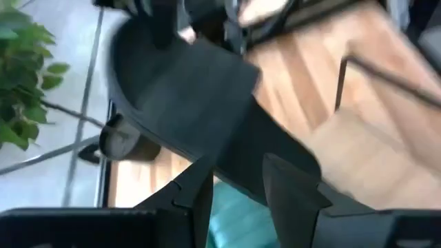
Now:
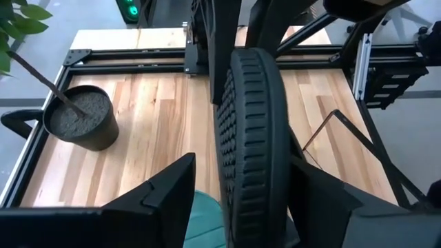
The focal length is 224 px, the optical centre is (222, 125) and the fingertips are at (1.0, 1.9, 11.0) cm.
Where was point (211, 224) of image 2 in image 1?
[251, 207]
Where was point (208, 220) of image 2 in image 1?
[247, 204]
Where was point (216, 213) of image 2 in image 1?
[249, 199]
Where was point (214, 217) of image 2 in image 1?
[250, 201]
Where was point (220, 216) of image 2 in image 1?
[254, 201]
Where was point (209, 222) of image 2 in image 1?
[249, 206]
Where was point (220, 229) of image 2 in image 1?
[260, 211]
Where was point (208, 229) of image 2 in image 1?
[249, 211]
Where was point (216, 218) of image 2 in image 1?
[252, 202]
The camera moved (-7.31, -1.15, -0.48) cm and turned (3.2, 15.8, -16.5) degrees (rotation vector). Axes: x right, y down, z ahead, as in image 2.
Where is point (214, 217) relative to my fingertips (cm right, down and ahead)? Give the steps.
Same point in image 1: (250, 201)
Lens distortion: small
With the camera's turn undone = (250, 201) rotated by (-3.2, -15.8, 16.5) degrees = (163, 213)
Parallax in x = 163 - 214 = -51 px
Pixels from centre = 163 - 222 = -59 px
Depth = (focal length * move right - pixels from centre * move ahead) / parallax = (224 * (-7.31) - (-59) * (-0.48)) / (-51) = (-1637.44 - 28.32) / (-51) = -1665.76 / (-51) = 32.7 cm
Right of the camera = (x - centre x) * depth / focal length = (214 - 222) * 32.7 / 224 = -1.2 cm
Down from the camera = (y - centre y) * depth / focal length = (217 - 125) * 32.7 / 224 = 13.4 cm
From the fingertips = (right, down, depth) - fingertips = (-1.2, 13.4, 32.7) - (1.0, 1.9, 11.0) = (-2.2, 11.5, 21.7) cm
Would closing now pinch that exact spot? no
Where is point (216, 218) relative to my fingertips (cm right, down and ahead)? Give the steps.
Same point in image 1: (252, 202)
Lens distortion: small
With the camera's turn undone = (252, 202) rotated by (-3.2, -15.8, 16.5) degrees = (165, 214)
Parallax in x = 165 - 216 = -51 px
Pixels from centre = 165 - 222 = -57 px
Depth = (focal length * move right - pixels from centre * move ahead) / parallax = (224 * (-7.31) - (-57) * (-0.48)) / (-51) = (-1637.44 - 27.36) / (-51) = -1664.8 / (-51) = 32.6 cm
Right of the camera = (x - centre x) * depth / focal length = (216 - 222) * 32.6 / 224 = -0.9 cm
Down from the camera = (y - centre y) * depth / focal length = (218 - 125) * 32.6 / 224 = 13.5 cm
From the fingertips = (right, down, depth) - fingertips = (-0.9, 13.5, 32.6) - (1.0, 1.9, 11.0) = (-1.9, 11.6, 21.6) cm
Would closing now pinch that exact spot? no
